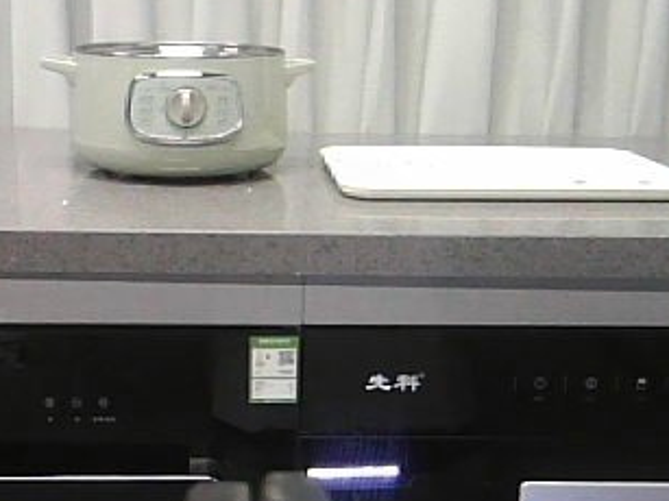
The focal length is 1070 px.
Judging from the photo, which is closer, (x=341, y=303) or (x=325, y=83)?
(x=341, y=303)

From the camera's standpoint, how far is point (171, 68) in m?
1.092

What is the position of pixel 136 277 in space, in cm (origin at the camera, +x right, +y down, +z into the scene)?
(-16.7, 2.3, 90.1)

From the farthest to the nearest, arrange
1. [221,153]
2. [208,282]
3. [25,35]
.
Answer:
[25,35], [221,153], [208,282]

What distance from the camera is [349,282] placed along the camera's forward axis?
927 mm

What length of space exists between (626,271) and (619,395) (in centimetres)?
11.5

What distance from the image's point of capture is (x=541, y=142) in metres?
1.557

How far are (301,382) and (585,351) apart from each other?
247mm

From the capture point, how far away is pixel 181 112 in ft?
3.571

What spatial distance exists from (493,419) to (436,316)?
110mm

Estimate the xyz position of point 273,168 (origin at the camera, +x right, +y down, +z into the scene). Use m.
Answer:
(-0.068, -0.091, 1.205)

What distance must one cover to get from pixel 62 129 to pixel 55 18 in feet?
0.507

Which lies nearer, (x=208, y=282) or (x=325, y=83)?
(x=208, y=282)

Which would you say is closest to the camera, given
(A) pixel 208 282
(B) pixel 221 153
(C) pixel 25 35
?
(A) pixel 208 282

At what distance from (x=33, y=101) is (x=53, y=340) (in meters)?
0.659

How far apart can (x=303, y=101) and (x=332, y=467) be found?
2.413 ft

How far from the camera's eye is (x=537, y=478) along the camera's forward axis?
0.982m

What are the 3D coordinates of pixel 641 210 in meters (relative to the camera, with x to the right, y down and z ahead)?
(0.287, -0.037, 1.048)

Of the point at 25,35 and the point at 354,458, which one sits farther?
the point at 25,35

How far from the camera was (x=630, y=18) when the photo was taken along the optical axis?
158.1cm

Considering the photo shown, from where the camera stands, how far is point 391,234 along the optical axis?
921 millimetres

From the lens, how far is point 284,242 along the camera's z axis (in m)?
0.908

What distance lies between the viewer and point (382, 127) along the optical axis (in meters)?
1.583
